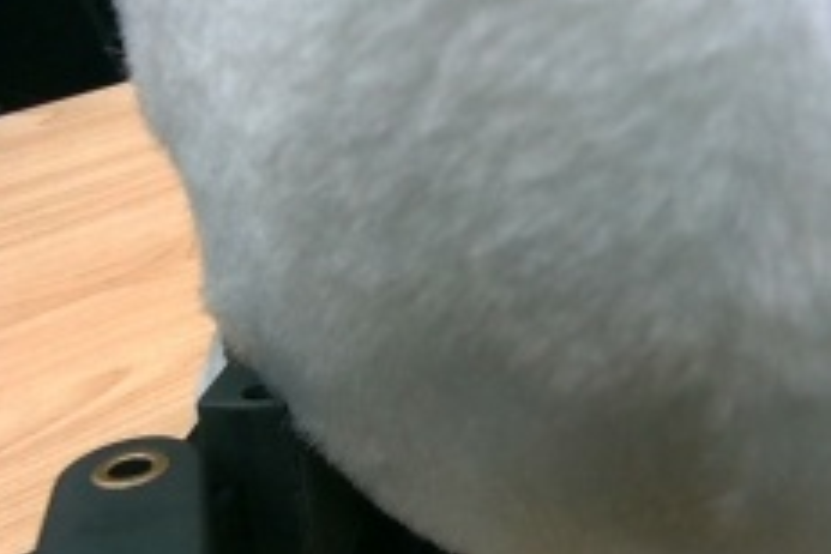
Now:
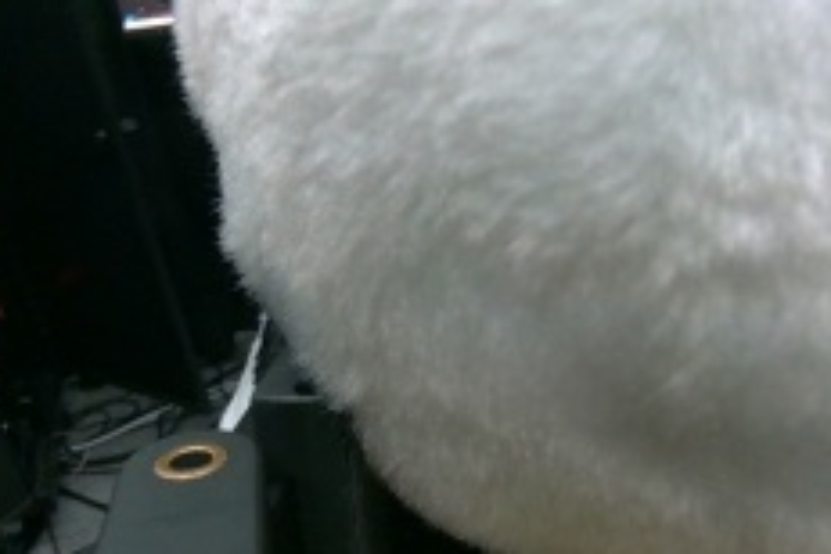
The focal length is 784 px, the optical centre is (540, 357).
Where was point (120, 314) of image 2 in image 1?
[31, 22]
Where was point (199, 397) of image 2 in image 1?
hidden
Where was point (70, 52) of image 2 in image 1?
out of view
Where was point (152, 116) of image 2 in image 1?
out of view
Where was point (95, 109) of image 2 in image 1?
out of view
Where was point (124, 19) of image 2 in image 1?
out of view
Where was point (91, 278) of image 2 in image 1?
out of view
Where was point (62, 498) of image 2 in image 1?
hidden
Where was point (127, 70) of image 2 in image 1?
out of view
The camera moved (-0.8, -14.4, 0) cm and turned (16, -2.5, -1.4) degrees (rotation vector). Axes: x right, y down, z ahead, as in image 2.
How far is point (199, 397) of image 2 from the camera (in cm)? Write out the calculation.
Same point in image 1: hidden, so can't triangulate
Depth ≈ 175.4 cm
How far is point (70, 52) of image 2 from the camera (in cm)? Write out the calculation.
Same point in image 1: out of view, so can't triangulate
Depth ≈ 142.1 cm
